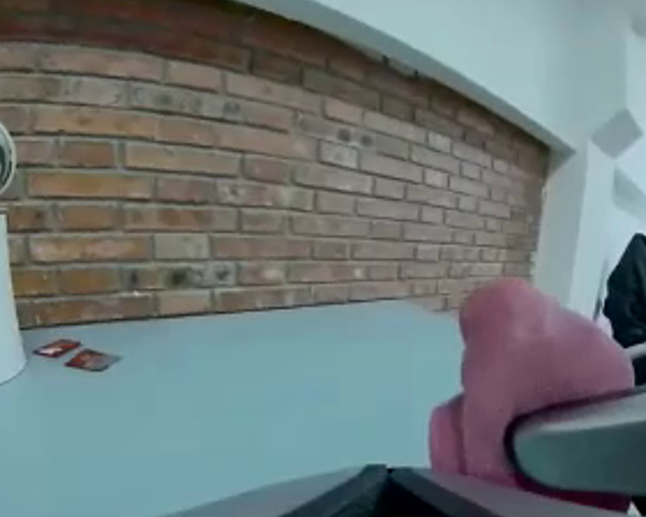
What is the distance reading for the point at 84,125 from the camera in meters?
0.59

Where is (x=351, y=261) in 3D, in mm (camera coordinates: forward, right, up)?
(927, 76, -8)

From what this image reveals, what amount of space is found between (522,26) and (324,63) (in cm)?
79.5

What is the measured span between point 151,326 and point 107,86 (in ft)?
1.53

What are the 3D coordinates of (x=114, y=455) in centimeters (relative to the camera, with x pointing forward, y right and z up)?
(29.0, -21.0, -18.4)

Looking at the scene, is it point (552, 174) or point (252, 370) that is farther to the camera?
point (552, 174)

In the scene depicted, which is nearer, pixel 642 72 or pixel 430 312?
pixel 430 312

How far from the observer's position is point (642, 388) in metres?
0.08

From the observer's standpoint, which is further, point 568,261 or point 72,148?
point 568,261

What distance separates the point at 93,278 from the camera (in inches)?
24.97

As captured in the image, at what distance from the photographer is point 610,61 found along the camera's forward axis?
1127 mm

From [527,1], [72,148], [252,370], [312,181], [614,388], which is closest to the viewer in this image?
[614,388]

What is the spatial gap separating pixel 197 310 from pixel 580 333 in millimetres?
741

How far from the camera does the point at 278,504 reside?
0.08 metres

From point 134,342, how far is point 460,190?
1028mm

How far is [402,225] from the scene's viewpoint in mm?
1002

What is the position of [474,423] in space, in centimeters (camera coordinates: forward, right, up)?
(11.1, 5.5, -6.1)

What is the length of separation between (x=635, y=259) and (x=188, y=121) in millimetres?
2508

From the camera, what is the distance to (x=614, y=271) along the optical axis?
5.932ft

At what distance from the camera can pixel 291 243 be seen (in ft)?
2.74

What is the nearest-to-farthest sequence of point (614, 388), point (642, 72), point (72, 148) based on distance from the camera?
point (614, 388), point (72, 148), point (642, 72)

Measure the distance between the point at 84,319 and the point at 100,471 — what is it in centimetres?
45.5

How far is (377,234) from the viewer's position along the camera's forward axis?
961 millimetres
